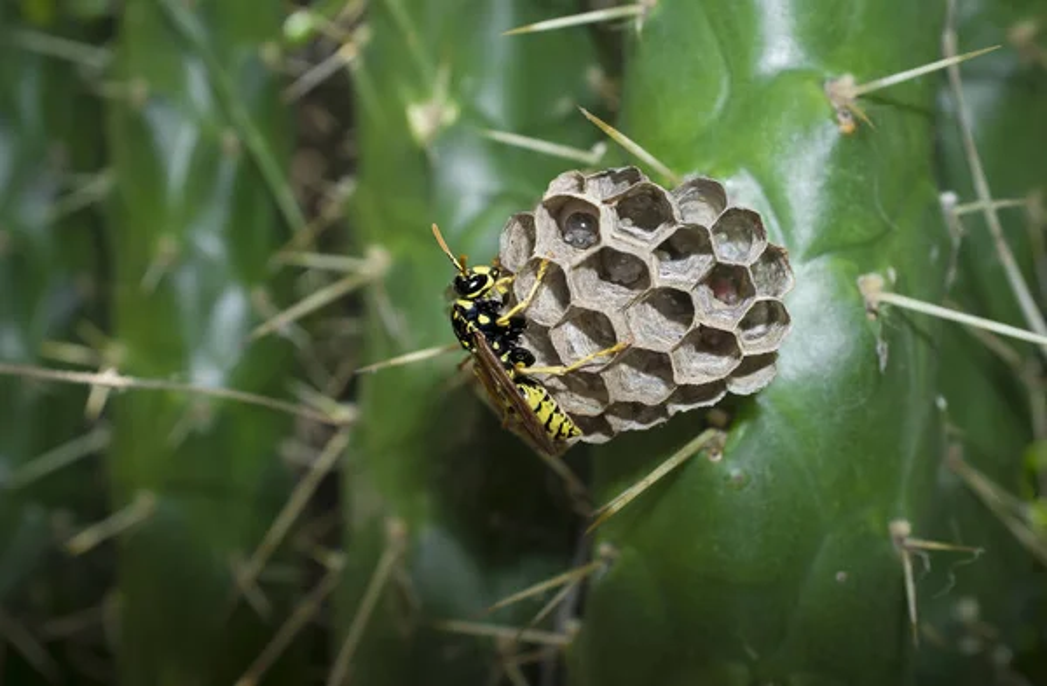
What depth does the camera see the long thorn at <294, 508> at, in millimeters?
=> 172 mm.
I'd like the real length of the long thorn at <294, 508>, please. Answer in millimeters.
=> 20 mm.
